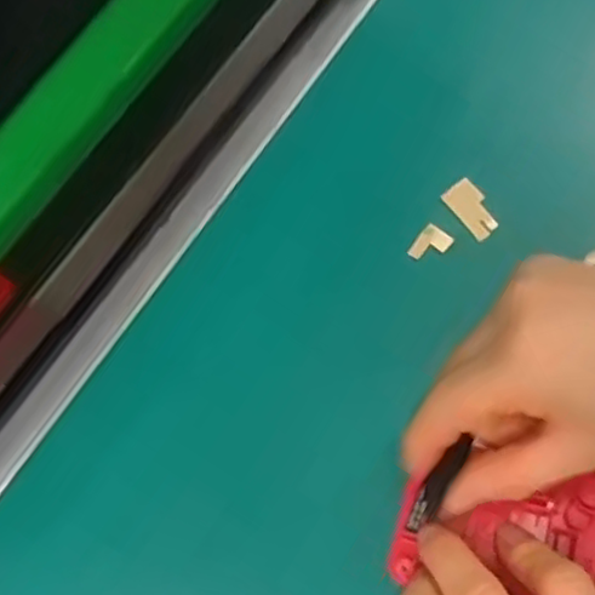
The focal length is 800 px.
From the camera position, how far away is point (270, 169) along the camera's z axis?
0.783 m

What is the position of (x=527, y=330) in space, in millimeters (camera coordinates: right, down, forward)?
(73, 10, 247)

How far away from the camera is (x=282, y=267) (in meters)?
0.811

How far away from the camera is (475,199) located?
1.124ft

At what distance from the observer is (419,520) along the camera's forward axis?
0.955 feet

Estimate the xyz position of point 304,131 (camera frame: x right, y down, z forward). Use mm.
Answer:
(8, -158, 772)

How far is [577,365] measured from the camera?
24.3cm

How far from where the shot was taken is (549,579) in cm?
24.7

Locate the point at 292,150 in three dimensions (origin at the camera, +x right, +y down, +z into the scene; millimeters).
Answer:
(-4, -140, 776)

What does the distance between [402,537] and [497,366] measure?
0.266 ft

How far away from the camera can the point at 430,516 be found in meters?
0.289

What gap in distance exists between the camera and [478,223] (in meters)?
0.340

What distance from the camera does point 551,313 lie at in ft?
0.805
